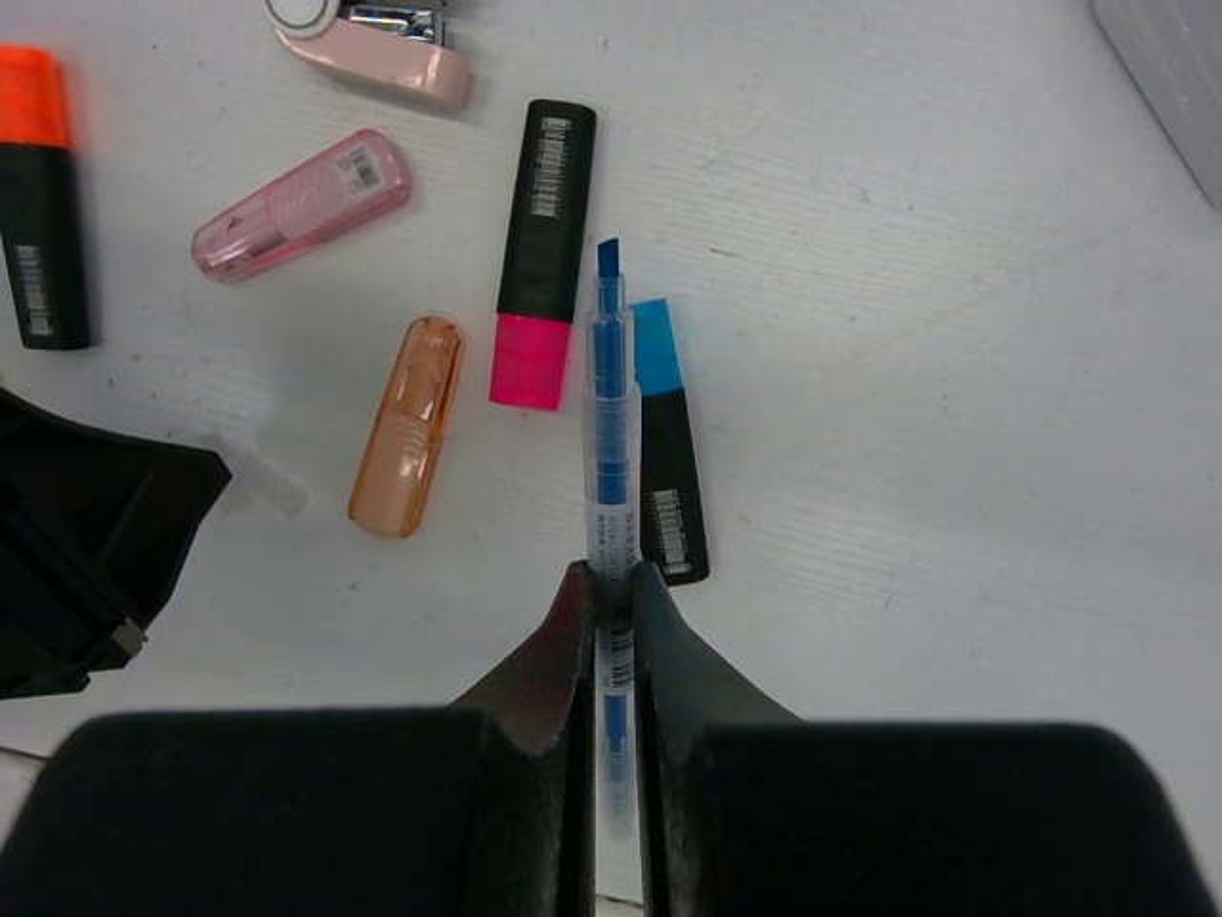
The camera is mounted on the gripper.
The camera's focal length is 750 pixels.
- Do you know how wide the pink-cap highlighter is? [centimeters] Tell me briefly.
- A grasp on the pink-cap highlighter requires a jaw opening of about 2.7 cm.
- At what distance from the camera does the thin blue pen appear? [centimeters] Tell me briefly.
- The range from the camera to the thin blue pen is 12.3 cm.
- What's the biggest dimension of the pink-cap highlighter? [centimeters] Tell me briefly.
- Along its longest axis, the pink-cap highlighter measures 10.5 cm.
